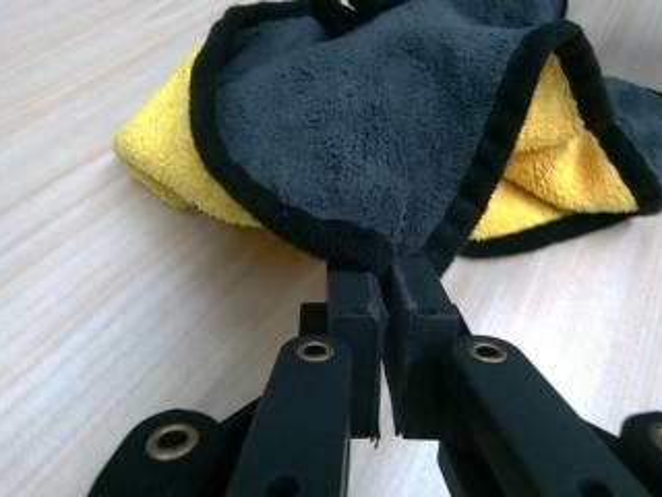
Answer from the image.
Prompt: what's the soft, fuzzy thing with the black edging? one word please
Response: towel

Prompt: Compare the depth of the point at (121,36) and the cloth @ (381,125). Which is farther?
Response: the point at (121,36)

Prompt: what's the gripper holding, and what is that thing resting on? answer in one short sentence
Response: the gripper is holding a corner of the cloth, which is resting on a pale wood-look surface.

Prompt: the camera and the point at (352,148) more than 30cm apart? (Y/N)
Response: N

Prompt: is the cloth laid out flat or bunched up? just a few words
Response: bunched up and loosely folded

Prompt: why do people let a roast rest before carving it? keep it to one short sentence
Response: resting helps the meat hold onto its juices when it's cut.

